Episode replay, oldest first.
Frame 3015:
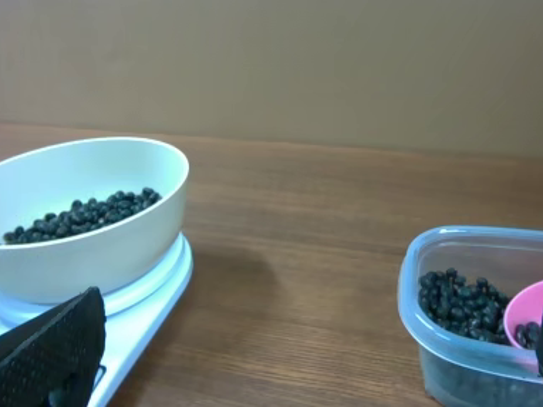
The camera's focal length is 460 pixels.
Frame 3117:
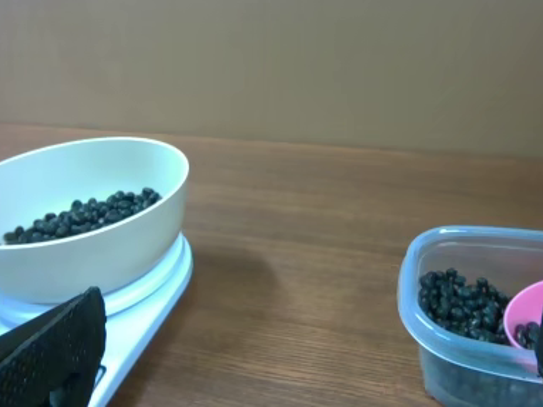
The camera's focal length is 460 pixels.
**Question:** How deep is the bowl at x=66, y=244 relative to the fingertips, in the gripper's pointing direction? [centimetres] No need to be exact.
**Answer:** 15

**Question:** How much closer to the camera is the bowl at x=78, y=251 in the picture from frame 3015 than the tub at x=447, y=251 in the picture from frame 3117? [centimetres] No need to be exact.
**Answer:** 5

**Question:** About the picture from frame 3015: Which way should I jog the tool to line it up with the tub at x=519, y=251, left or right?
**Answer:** right

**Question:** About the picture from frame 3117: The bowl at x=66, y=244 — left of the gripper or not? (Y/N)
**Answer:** Y

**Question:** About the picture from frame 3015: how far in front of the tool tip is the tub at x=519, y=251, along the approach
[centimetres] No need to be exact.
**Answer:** 19

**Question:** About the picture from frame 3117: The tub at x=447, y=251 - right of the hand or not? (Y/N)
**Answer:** Y

